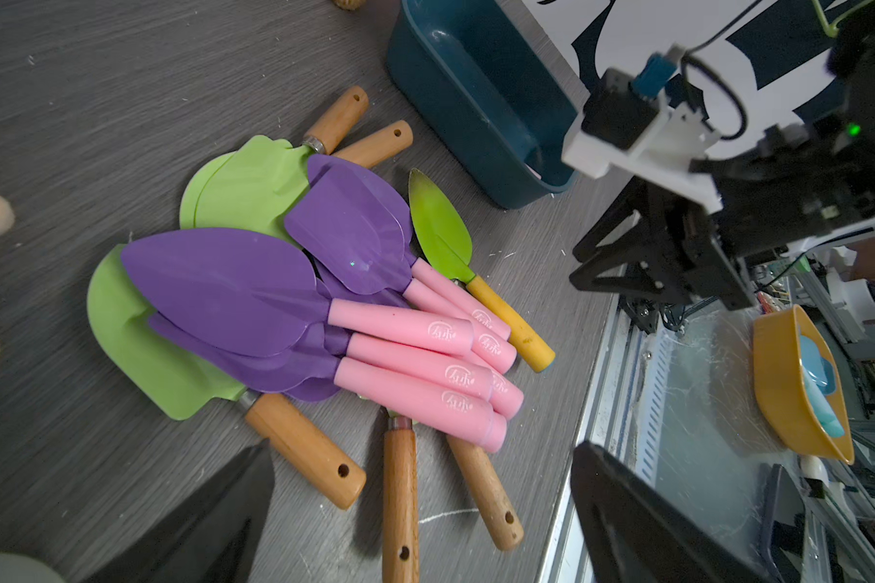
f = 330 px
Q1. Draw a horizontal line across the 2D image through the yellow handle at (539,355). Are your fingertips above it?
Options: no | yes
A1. no

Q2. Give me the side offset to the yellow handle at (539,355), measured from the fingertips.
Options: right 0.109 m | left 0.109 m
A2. right 0.109 m

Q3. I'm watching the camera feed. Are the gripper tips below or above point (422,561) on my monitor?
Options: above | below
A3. above

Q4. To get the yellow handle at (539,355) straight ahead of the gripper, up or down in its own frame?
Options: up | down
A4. down

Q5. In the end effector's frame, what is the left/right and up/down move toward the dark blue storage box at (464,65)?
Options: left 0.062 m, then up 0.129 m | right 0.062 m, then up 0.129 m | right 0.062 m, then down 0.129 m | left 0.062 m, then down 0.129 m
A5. right 0.062 m, then up 0.129 m

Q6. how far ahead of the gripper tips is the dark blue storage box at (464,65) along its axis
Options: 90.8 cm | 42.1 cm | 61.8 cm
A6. 42.1 cm

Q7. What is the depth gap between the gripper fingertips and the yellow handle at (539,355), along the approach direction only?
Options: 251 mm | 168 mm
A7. 168 mm

